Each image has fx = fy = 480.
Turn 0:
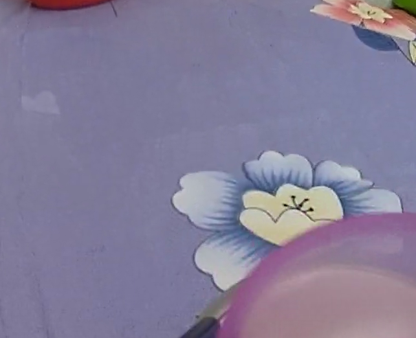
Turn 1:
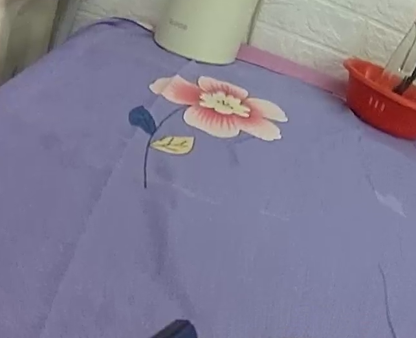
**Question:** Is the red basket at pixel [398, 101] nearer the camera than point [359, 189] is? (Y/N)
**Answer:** N.

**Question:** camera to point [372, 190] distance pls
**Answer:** Roughly 48.5 centimeters from the viewpoint.

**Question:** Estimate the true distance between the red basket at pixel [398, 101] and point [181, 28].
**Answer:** About 32.2 centimeters apart.

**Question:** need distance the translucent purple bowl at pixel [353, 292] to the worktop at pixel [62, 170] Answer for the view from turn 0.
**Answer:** Straight line: 22.9 centimeters.

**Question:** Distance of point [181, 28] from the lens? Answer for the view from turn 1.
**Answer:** About 67.1 centimeters from the camera.

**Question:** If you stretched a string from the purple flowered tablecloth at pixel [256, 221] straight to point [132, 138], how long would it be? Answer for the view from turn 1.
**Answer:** It's about 13.7 centimeters.

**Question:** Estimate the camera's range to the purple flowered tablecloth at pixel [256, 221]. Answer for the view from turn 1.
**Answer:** Around 37.0 centimeters.

